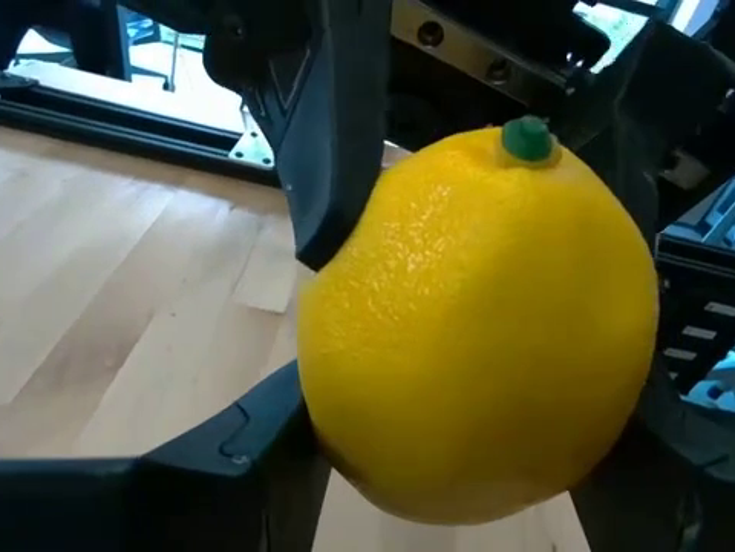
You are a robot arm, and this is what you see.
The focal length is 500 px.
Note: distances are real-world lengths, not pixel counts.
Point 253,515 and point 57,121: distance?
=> roughly 24.5 inches
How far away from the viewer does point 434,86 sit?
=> roughly 5.2 inches
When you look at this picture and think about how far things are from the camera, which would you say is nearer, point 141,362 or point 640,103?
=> point 640,103
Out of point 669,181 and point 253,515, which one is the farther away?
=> point 669,181
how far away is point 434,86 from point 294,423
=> roughly 3.8 inches
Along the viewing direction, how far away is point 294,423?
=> roughly 2.9 inches
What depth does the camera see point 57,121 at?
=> roughly 21.9 inches
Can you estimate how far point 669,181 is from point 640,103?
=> roughly 1.1 inches
